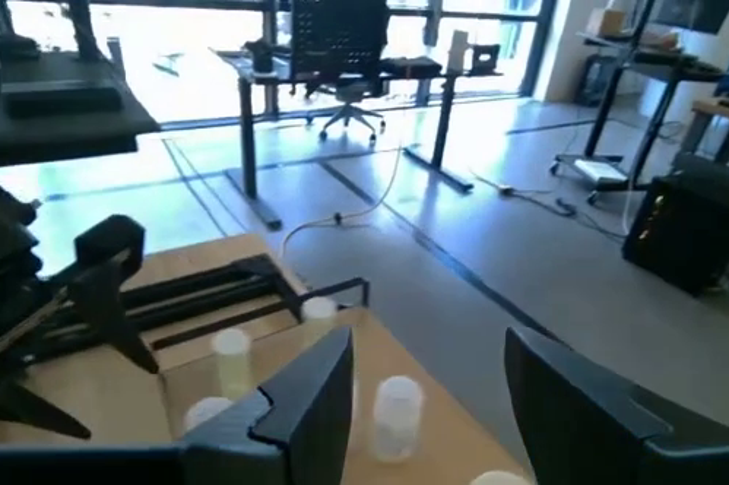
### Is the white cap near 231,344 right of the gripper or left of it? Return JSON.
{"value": "left"}

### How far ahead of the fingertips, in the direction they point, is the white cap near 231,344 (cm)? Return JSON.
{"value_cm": 20.8}

